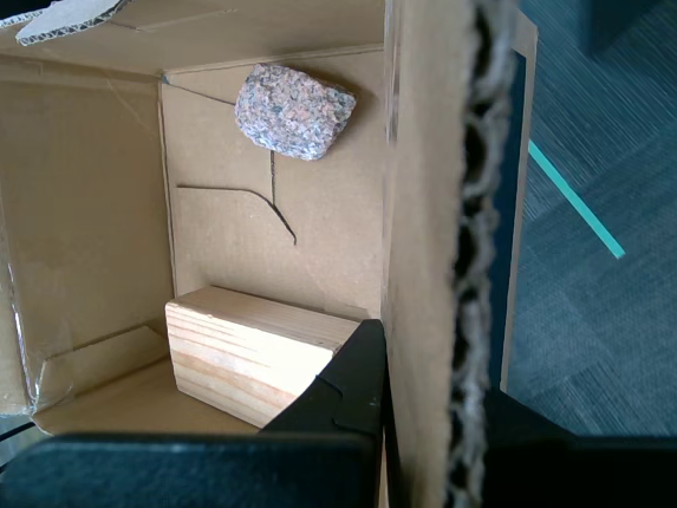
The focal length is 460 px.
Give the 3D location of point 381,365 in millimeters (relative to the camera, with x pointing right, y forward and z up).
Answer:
(7, 79, -19)

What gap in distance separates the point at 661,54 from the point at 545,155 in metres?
0.068

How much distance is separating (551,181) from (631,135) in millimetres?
42

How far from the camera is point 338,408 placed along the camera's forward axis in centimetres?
6.3

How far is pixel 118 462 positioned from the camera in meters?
0.034

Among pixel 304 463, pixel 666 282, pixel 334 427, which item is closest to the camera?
pixel 304 463

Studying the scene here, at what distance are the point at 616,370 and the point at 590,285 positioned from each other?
46 mm

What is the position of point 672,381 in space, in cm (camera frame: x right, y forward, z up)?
(16.7, 22.3, -6.4)

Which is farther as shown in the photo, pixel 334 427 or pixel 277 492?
pixel 334 427

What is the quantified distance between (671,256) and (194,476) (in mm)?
253

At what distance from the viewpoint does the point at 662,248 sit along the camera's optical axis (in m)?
0.220

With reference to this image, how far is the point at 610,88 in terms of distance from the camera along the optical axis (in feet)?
0.747

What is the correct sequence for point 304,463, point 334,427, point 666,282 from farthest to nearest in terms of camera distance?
point 666,282
point 334,427
point 304,463

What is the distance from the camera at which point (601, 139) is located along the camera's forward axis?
0.231m

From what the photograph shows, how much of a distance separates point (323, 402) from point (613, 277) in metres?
0.219

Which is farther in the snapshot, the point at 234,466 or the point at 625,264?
the point at 625,264

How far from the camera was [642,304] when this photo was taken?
0.739 feet

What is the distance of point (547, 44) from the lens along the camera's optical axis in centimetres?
24.2

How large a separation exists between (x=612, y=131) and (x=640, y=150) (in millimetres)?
16

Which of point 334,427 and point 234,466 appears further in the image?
point 334,427

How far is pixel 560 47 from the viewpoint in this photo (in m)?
0.238

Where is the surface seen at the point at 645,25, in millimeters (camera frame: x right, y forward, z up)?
(150, 219, 112)

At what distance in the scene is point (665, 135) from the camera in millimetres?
217
